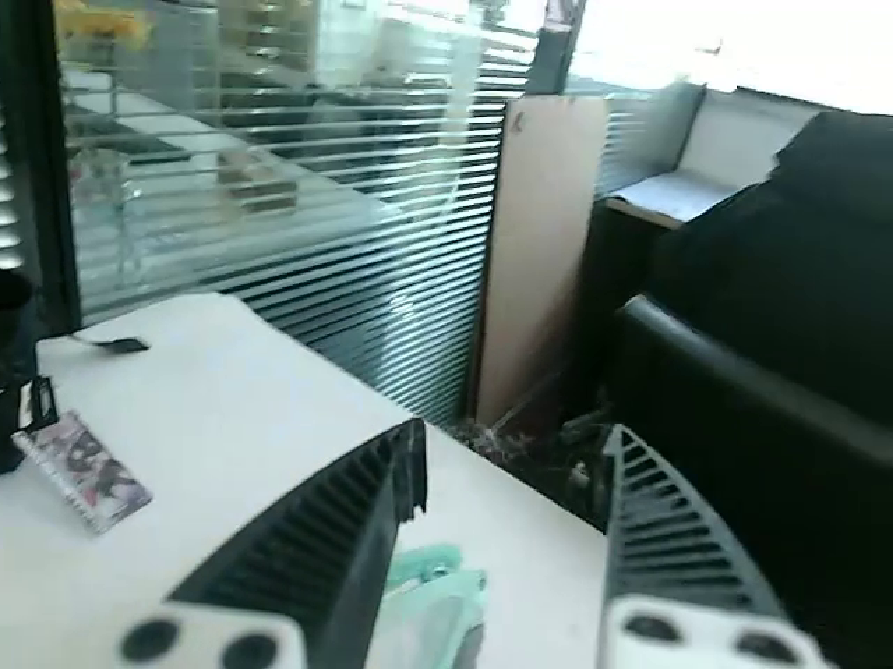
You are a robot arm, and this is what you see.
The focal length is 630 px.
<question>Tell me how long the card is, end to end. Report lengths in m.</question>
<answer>0.094</answer>
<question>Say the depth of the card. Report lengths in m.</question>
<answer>0.478</answer>
